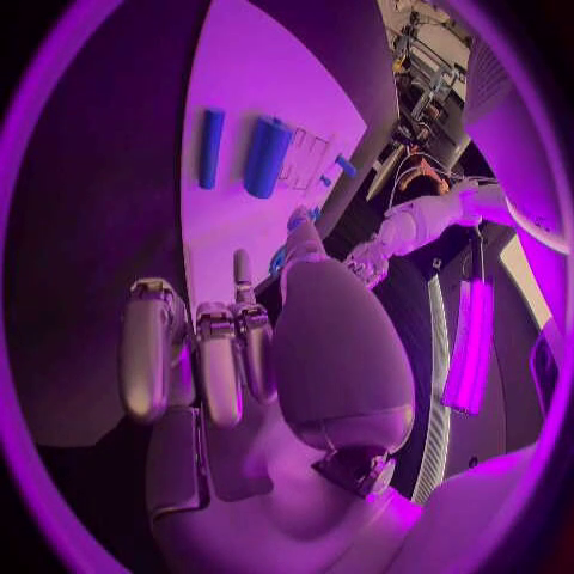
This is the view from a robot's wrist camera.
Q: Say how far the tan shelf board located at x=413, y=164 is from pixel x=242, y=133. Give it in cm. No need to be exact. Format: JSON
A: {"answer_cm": null}
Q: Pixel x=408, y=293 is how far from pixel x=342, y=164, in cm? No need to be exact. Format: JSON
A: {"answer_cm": 212}
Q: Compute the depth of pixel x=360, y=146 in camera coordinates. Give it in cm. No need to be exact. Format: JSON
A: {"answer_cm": 32}
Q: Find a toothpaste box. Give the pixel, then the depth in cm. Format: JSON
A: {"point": null, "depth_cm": null}
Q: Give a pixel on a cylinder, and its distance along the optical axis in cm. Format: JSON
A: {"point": [267, 157], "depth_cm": 12}
